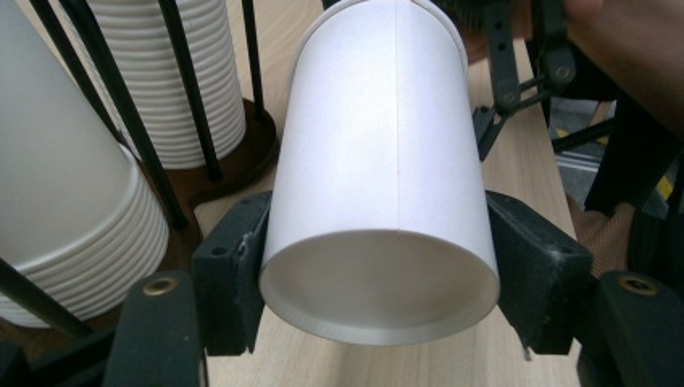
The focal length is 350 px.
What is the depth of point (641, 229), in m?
0.28
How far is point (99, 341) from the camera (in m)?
0.06
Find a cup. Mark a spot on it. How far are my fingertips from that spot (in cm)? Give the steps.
Where the fingertips would meet: pixel (372, 217), depth ≈ 11.4 cm
Cup: pixel (379, 186), depth ≈ 6.6 cm
Forward = object depth - fingertip depth = 6.6 - 11.4 = -4.8 cm
Right of the fingertips ≈ -0.3 cm
Down from the fingertips ≈ -0.9 cm
Distance = sqrt(forward^2 + right^2 + down^2) = sqrt((-4.8)^2 + (-0.3)^2 + (-0.9)^2) = 4.9 cm
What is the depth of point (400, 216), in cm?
6.3
